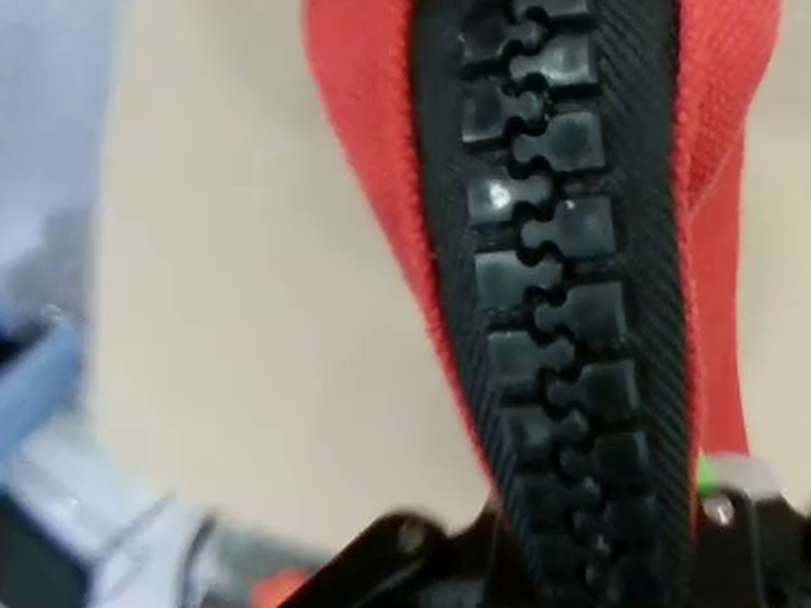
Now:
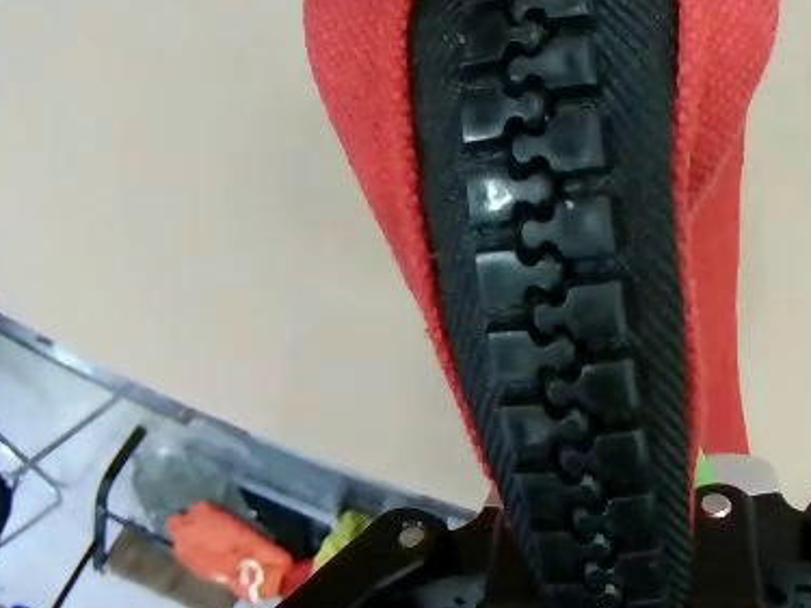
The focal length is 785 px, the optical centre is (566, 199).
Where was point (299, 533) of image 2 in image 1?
hidden
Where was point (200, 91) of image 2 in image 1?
[334, 293]
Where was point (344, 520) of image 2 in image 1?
hidden
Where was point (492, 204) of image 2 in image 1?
moved
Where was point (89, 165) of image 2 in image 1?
[225, 355]
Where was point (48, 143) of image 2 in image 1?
[180, 335]
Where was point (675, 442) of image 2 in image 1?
on the gripper
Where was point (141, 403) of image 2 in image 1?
hidden
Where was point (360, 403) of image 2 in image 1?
hidden
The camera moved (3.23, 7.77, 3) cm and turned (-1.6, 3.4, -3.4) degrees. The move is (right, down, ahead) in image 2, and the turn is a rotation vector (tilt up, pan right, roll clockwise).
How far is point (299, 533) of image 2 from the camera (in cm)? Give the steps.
Match in image 1: hidden, so can't triangulate
Estimated depth ≈ 139.6 cm
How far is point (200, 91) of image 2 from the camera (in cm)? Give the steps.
Match in image 1: (334, 293)
Lens distortion: too large to triangulate
Estimated depth ≈ 33.4 cm
